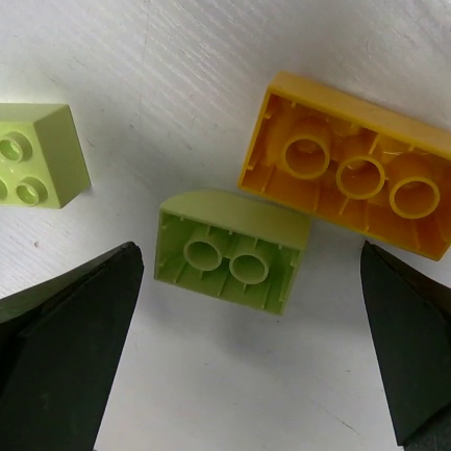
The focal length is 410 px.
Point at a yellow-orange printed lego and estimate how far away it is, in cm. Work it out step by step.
Location: (331, 154)
Edge pixels: (348, 227), (391, 112)
Size in the image = √((391 − 348)² + (227 − 112)²) = 123 px
Physical size ≈ 3.4 cm
Depth = focal length × physical size / size in the image = 410 × 3.4 / 123 = 11.3 cm
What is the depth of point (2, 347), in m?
0.07
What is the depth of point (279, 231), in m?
0.13
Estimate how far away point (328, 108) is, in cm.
10.2
